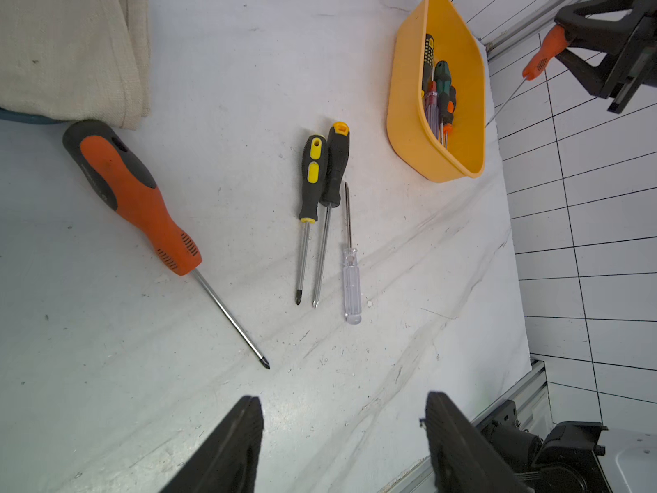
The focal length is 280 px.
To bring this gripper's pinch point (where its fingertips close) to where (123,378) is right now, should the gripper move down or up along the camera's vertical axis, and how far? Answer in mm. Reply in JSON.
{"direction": "down", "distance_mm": 28}

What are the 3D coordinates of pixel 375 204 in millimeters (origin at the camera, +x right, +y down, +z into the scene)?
(59, -49, 345)

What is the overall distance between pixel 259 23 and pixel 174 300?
0.255 meters

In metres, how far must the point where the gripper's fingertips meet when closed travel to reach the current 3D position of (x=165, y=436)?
0.160

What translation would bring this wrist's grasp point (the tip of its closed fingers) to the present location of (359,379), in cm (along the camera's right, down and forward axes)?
(3.2, 8.3, 20.0)

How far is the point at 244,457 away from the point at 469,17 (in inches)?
32.56

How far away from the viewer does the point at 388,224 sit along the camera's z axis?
1.169ft

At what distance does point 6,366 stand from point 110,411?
0.056 m

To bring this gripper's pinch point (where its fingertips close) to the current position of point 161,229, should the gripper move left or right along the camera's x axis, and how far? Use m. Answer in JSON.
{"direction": "left", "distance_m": 0.111}

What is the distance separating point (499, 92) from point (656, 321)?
54.8 centimetres

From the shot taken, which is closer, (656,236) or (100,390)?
(100,390)

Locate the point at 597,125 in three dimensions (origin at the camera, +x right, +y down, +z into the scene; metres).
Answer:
(0.538, -0.226, 0.541)

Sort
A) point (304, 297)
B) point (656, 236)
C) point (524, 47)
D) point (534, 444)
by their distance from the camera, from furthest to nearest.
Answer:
1. point (524, 47)
2. point (656, 236)
3. point (534, 444)
4. point (304, 297)

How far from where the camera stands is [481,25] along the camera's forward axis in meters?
0.626

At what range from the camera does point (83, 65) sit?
0.538 ft

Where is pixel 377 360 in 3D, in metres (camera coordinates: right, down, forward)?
(0.057, 0.122, 0.316)

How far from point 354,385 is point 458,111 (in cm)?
42.5

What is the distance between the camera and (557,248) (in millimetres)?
594

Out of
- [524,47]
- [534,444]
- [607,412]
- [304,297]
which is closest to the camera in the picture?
[304,297]

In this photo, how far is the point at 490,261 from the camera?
53.1 cm

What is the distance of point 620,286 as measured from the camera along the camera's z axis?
0.519 m

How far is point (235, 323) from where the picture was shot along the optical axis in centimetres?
21.8

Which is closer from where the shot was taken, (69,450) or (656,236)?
(69,450)

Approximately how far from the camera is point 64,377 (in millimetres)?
162

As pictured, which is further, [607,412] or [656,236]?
[607,412]

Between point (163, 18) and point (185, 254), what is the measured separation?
0.176 m

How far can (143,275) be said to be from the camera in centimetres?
19.0
